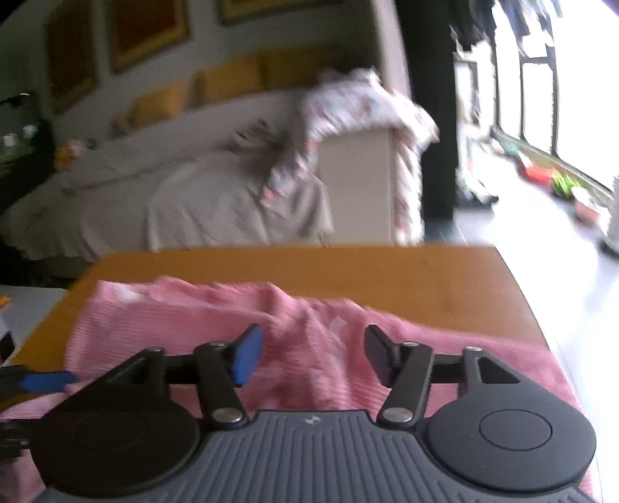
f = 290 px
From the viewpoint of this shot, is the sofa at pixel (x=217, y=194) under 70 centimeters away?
No

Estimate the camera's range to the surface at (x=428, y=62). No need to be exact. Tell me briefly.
Roughly 94 centimeters.

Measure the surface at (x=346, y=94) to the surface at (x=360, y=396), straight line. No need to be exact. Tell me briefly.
Approximately 76 centimeters.

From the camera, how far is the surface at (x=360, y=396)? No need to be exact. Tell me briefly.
Maybe 15 centimeters.

